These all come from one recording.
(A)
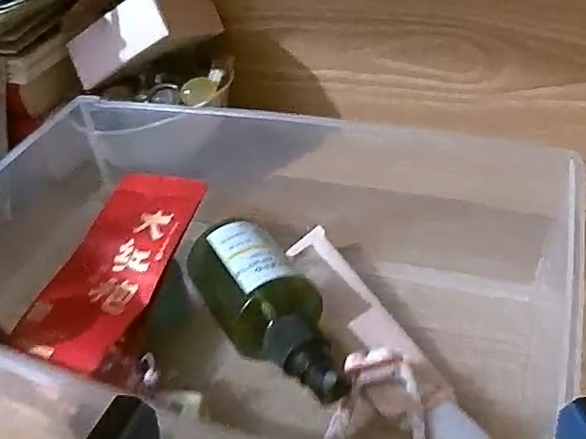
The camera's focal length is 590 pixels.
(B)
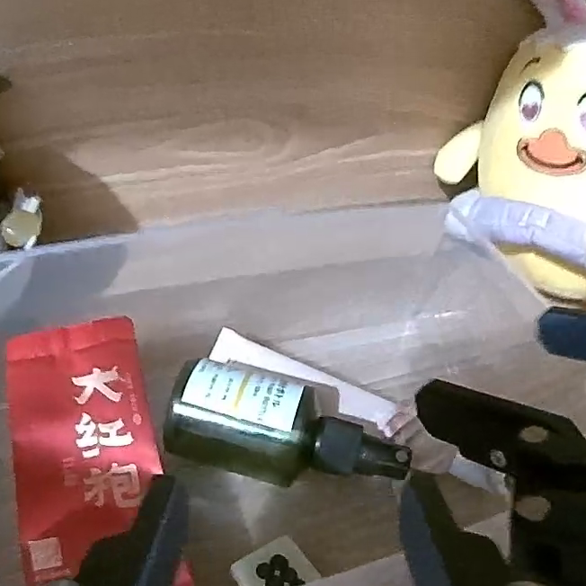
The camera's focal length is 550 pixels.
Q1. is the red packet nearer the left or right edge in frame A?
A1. left

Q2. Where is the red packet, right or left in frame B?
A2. left

